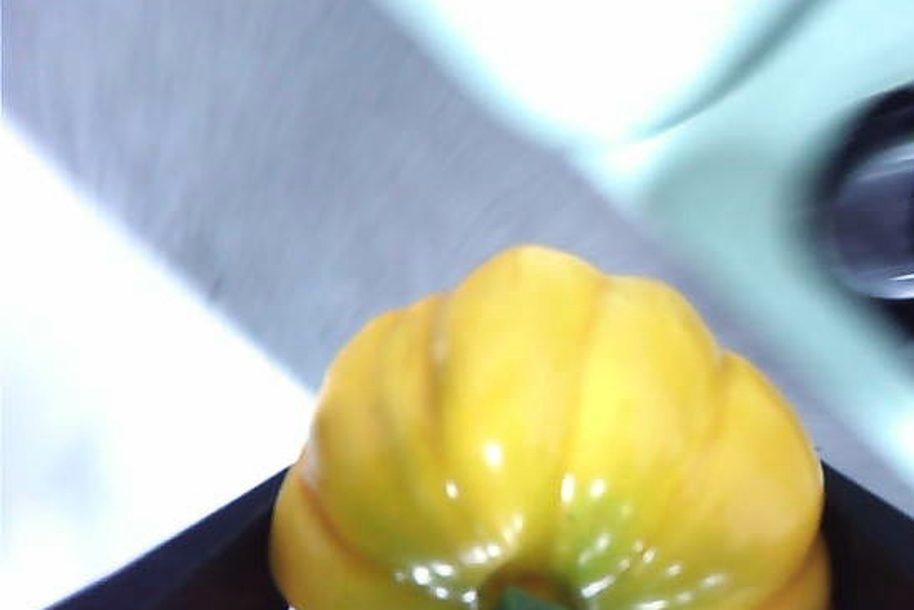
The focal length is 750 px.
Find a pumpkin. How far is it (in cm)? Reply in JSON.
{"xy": [549, 481], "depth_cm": 8.3}
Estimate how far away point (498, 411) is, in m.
0.09
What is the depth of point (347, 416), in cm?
9.2
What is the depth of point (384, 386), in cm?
9.2
